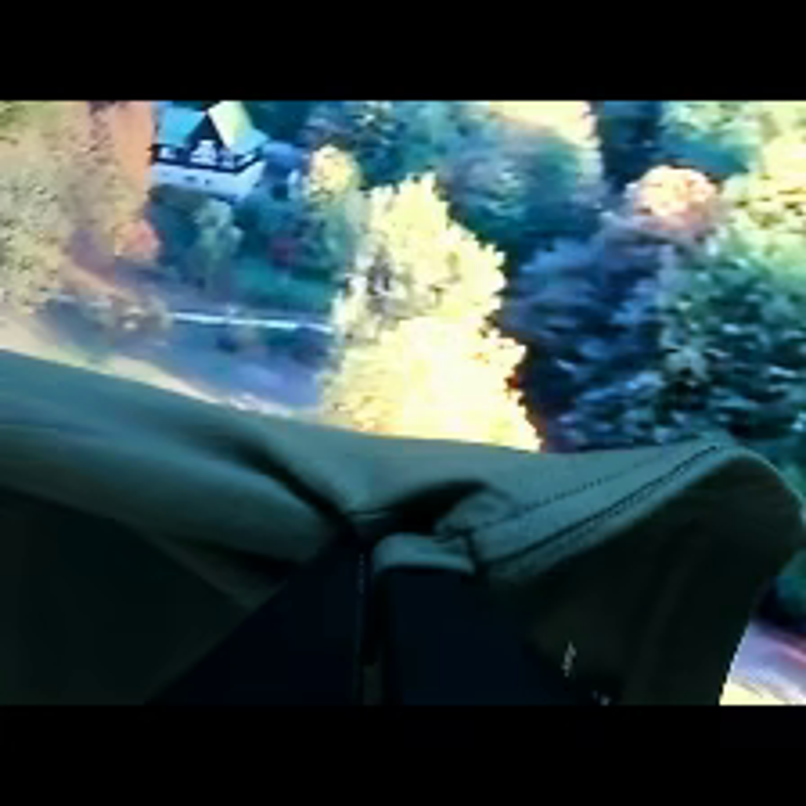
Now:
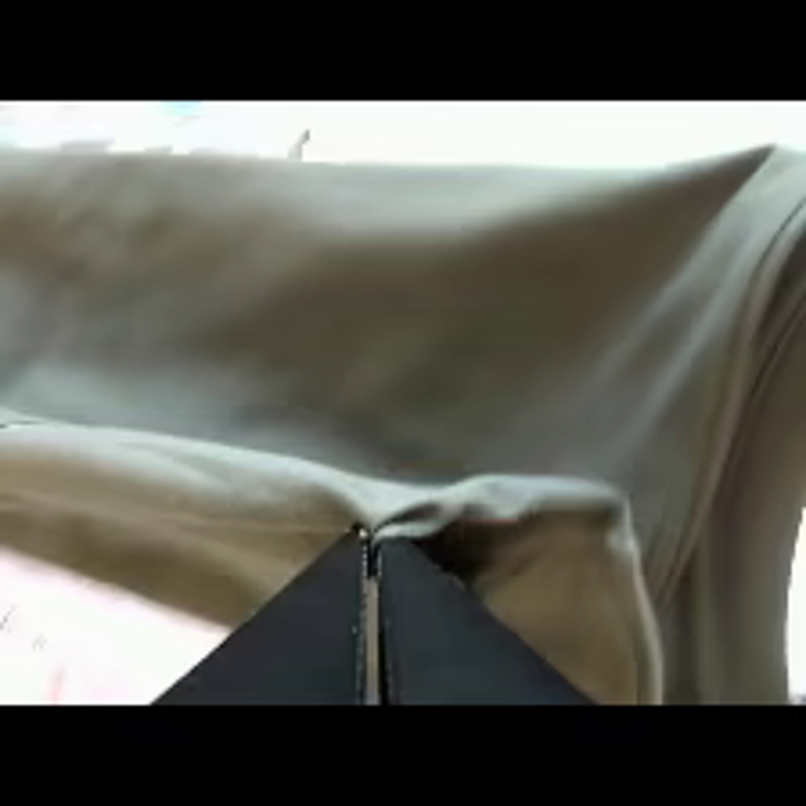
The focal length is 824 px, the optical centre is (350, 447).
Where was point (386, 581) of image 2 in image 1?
on the gripper
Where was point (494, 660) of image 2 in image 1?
on the gripper
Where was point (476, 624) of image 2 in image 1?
on the gripper
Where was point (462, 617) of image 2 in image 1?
on the gripper
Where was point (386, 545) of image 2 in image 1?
on the gripper
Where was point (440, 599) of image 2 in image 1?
on the gripper
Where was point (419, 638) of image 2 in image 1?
on the gripper
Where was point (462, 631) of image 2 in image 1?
on the gripper
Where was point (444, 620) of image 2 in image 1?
on the gripper
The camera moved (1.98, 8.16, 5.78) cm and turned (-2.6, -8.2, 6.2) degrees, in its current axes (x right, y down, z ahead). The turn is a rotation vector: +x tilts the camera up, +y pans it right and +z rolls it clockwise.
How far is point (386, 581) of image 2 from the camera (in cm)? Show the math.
Same point in image 1: it moves with the camera, so can't triangulate
Estimated depth ≈ 13.8 cm
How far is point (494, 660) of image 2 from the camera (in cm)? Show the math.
Same point in image 1: it moves with the camera, so can't triangulate
Estimated depth ≈ 10.8 cm
